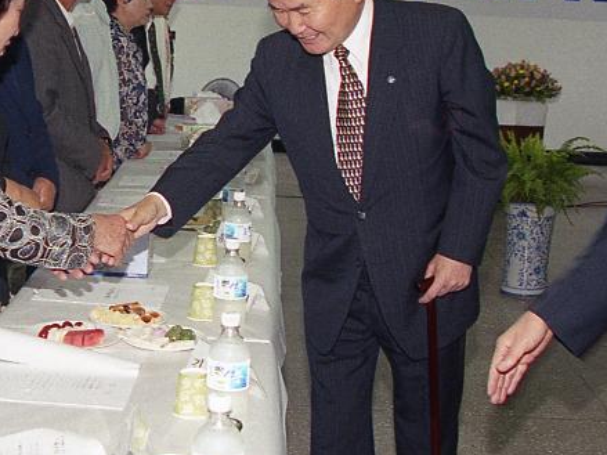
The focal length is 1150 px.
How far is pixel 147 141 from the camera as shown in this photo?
5.19 meters

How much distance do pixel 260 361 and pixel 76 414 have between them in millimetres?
461

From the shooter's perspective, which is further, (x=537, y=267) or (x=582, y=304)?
(x=537, y=267)

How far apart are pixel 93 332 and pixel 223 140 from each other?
0.76 meters

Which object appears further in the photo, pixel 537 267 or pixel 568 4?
pixel 568 4

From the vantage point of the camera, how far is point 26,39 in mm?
3650

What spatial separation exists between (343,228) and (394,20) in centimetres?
49

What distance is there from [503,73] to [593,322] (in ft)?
23.7

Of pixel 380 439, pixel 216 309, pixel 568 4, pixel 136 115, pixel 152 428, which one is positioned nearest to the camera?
pixel 152 428

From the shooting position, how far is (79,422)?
74.5 inches

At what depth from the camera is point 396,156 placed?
2.62 m

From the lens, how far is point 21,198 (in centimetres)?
287

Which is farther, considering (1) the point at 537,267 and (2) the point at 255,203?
(1) the point at 537,267

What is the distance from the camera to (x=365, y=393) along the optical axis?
2.75 meters

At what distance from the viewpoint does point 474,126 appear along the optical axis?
2640mm

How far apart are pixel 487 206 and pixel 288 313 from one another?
10.0ft

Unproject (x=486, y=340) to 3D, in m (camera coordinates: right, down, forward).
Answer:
(0.80, 0.50, 5.32)

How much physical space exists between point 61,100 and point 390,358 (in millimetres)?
1551

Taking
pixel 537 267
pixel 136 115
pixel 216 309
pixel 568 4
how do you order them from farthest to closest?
1. pixel 568 4
2. pixel 537 267
3. pixel 136 115
4. pixel 216 309

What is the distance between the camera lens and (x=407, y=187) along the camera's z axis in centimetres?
264

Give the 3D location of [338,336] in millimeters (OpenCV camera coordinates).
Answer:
(74, 251, 2708)

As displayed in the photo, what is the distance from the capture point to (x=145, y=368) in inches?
86.6

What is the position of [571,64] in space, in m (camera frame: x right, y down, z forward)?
(2.74, -1.70, 12.27)
